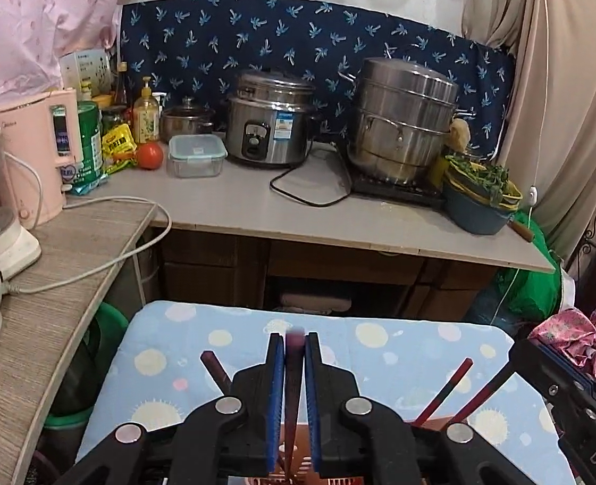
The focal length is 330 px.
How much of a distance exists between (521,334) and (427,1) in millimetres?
1289

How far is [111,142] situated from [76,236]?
17.16 inches

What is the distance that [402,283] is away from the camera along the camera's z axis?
901 millimetres

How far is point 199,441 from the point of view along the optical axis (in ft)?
0.20

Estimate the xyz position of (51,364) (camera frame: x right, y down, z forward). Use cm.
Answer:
(-28.9, 14.0, 28.2)

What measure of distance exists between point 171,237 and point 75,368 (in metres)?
0.40

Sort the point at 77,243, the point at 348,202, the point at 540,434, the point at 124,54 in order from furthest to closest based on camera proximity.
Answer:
the point at 124,54 → the point at 348,202 → the point at 77,243 → the point at 540,434

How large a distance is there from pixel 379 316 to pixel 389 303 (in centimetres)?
7.8

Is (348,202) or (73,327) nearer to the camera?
(73,327)

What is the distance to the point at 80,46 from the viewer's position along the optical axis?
2.374 feet

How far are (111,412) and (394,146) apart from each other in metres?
0.80

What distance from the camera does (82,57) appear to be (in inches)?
28.64

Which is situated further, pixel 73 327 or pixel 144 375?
pixel 144 375

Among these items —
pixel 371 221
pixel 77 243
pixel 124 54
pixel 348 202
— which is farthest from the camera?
pixel 124 54

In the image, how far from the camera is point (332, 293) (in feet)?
4.08

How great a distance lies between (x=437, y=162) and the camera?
2.841 feet

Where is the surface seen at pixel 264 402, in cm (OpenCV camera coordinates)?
(-0.9, 4.2, 7.9)

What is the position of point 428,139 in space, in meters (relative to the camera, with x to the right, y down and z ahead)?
(0.341, -0.270, 0.778)

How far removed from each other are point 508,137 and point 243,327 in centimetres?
112.1

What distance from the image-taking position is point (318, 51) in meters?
0.96

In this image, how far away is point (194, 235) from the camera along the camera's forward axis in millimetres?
779

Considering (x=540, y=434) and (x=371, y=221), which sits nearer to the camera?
(x=540, y=434)

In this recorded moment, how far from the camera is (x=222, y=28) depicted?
2.954ft
